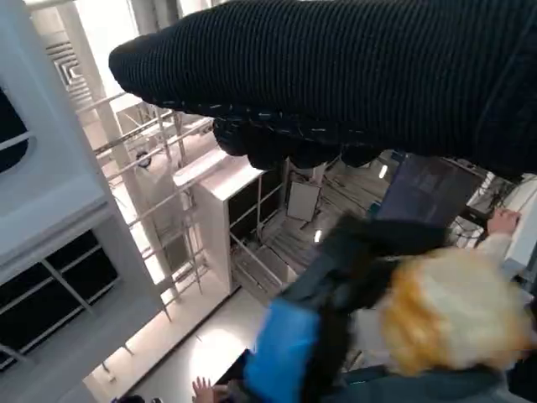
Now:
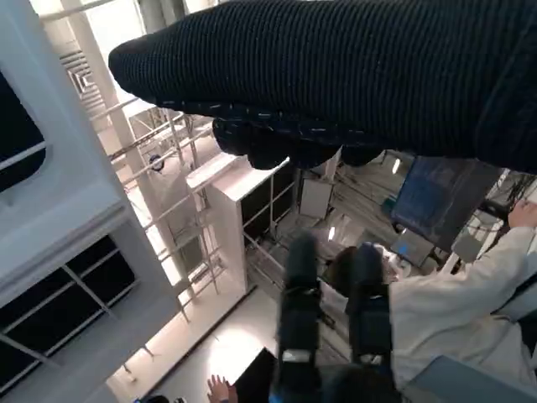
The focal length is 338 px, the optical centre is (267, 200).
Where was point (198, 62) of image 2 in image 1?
on the gripper
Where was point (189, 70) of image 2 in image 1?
on the gripper
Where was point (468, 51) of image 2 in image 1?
on the gripper
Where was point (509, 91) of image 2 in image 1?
on the gripper
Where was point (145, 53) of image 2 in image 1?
on the gripper
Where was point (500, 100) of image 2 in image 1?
on the gripper
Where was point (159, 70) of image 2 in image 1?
on the gripper
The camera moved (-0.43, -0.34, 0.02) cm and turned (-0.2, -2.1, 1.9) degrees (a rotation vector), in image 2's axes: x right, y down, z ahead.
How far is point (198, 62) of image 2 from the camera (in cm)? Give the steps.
Same point in image 1: it moves with the camera, so can't triangulate
Estimated depth ≈ 7.6 cm
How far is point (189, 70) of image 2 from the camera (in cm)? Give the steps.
Same point in image 1: it moves with the camera, so can't triangulate
Estimated depth ≈ 7.8 cm
